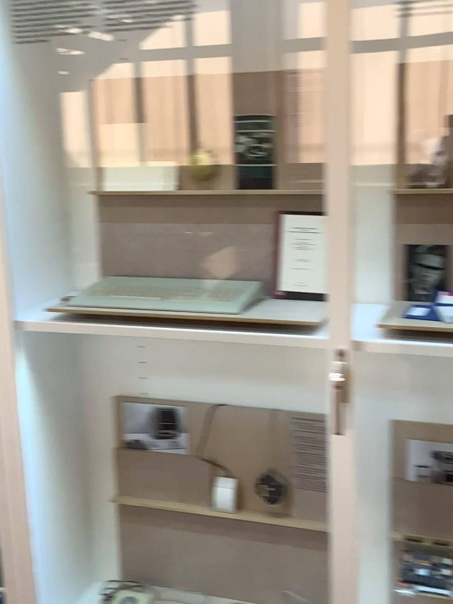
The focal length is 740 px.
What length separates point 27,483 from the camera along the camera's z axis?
2147 mm

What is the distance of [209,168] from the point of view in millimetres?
1996

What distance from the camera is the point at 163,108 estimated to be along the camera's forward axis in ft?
6.62

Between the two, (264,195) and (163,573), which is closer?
(264,195)

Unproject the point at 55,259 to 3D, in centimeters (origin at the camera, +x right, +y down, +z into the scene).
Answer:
(-51, -13, 222)

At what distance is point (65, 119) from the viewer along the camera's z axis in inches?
83.7

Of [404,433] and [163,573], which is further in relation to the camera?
[163,573]

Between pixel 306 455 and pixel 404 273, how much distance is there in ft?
1.93

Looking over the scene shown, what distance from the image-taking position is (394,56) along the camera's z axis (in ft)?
5.96

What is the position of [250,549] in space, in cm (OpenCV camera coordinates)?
(7, 73, 223)

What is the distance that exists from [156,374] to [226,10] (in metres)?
1.06

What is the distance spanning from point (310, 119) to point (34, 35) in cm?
82

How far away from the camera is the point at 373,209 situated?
1903mm

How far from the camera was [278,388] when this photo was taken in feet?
6.81

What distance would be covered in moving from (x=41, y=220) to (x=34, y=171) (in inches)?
5.6

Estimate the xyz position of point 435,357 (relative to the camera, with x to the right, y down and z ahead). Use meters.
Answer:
(0.50, 0.13, 1.78)

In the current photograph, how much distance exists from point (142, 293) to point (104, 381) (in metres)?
0.44

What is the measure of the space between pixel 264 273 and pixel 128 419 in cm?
67

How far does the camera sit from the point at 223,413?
2179 mm

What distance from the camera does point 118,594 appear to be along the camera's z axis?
2.30 m
